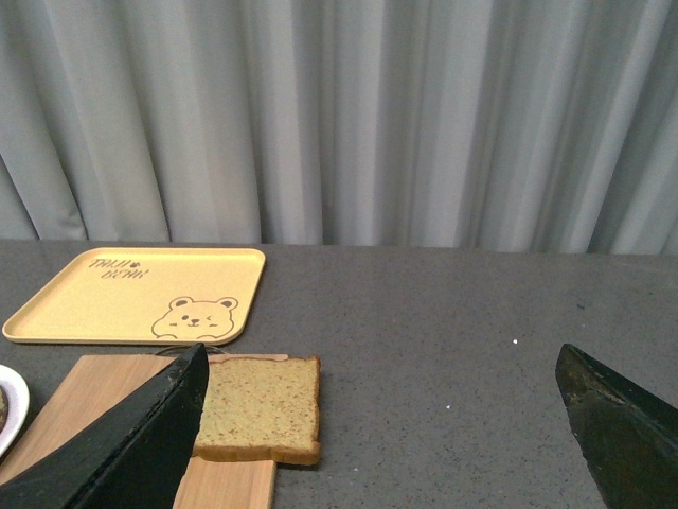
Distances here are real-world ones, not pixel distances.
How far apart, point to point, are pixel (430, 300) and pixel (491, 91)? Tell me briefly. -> It comes to 32.8 cm.
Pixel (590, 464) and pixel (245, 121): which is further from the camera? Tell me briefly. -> Pixel (245, 121) is more distant.
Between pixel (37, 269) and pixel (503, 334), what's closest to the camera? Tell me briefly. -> That's pixel (503, 334).
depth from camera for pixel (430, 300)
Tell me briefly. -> The depth is 60.1 cm.
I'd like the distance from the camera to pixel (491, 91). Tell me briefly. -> Roughly 63.2 cm from the viewpoint.
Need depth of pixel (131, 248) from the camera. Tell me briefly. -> Pixel (131, 248) sits about 71.4 cm away.
